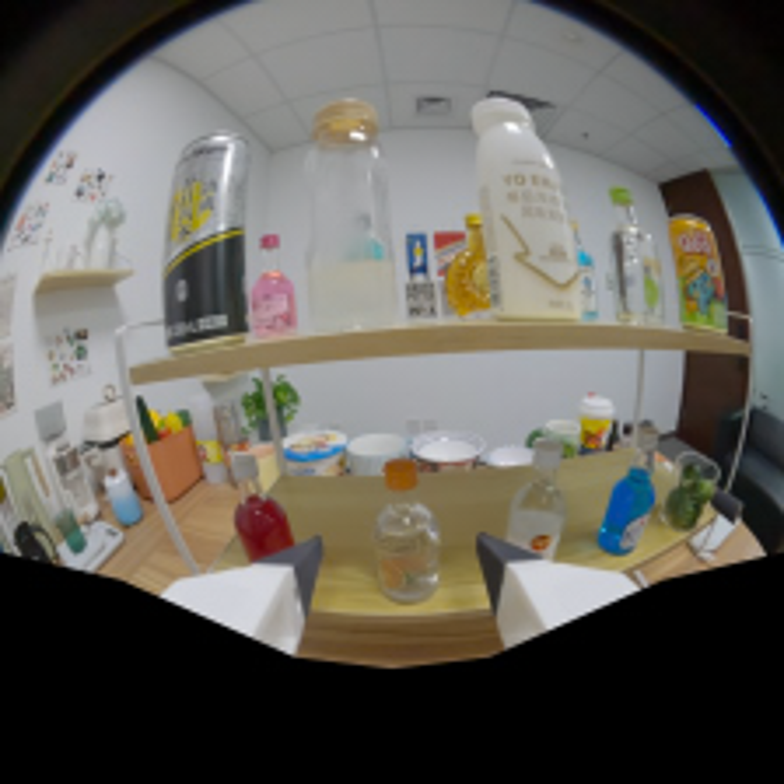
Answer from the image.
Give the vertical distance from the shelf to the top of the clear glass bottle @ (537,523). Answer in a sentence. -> It reaches 98 millimeters.
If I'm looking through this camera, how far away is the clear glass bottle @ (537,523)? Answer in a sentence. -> It's roughly 156 millimeters from the lens.
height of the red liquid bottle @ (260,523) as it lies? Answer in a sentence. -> It stands 97 millimeters high.
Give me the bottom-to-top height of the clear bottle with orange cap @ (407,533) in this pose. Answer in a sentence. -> I'd say 99 millimeters.
